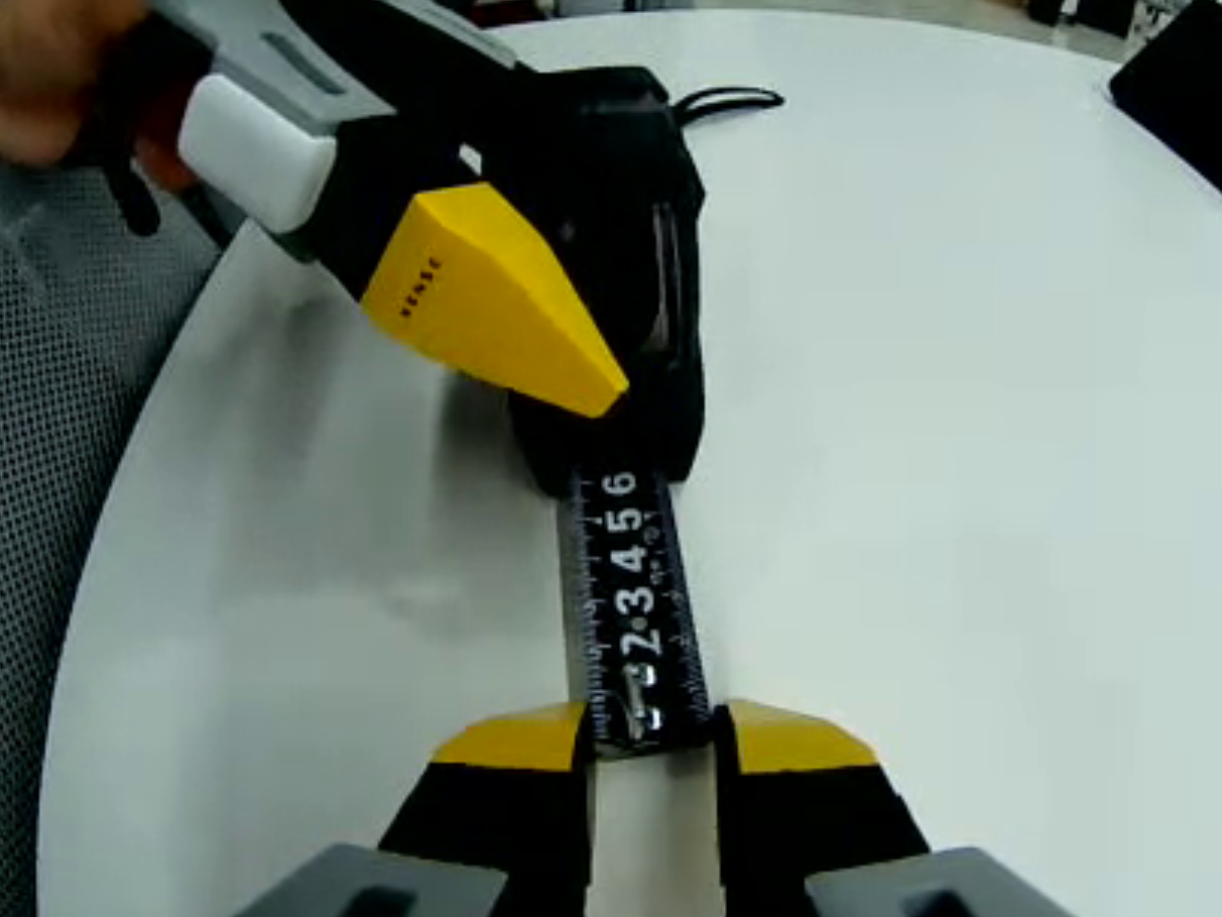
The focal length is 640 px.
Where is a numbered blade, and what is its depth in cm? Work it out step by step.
Location: (627, 591)
Edge pixels: (569, 621), (688, 599)
Size in the image = √((688 − 569)² + (621 − 599)²) = 121 px
Actual size ≈ 2.4 cm
Distance from the camera = focal length × actual size ÷ size in the image = 640 × 2.4 ÷ 121 = 12.7 cm
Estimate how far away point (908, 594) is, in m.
0.14
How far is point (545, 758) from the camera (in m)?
0.08
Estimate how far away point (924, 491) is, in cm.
15.7
